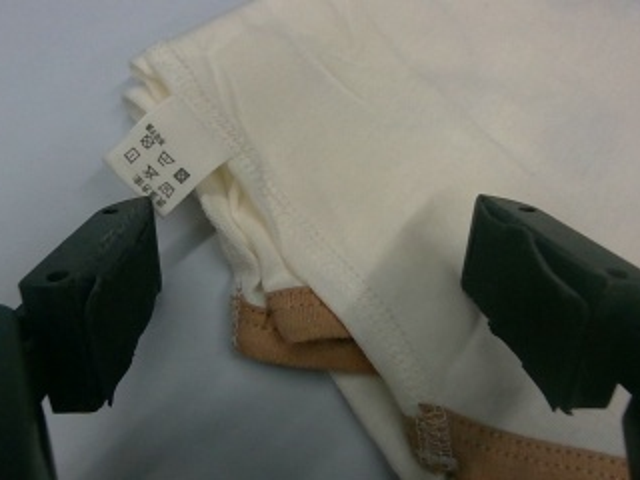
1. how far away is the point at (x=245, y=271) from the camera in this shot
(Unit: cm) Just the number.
10.2
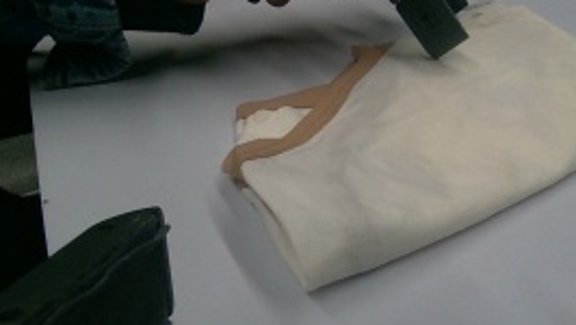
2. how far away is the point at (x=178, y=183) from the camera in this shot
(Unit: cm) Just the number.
22.7
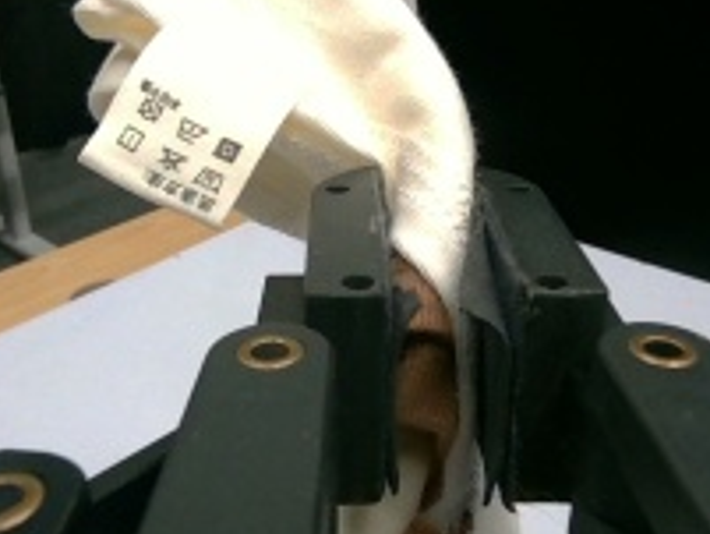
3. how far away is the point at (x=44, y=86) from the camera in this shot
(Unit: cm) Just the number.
228.3
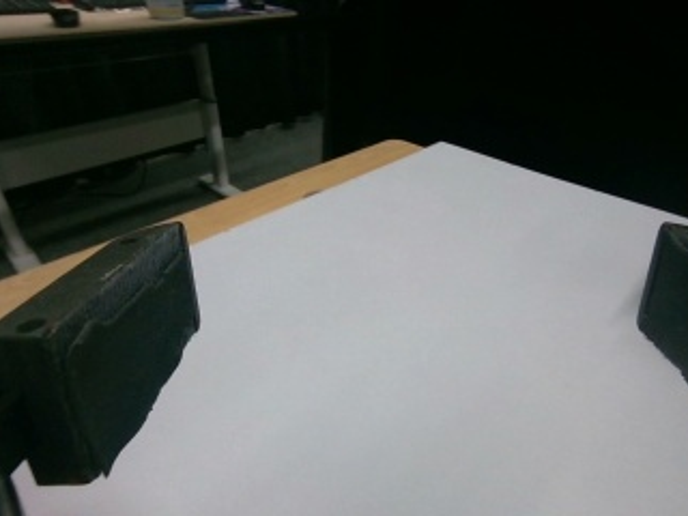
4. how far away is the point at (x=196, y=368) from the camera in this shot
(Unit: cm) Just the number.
35.1
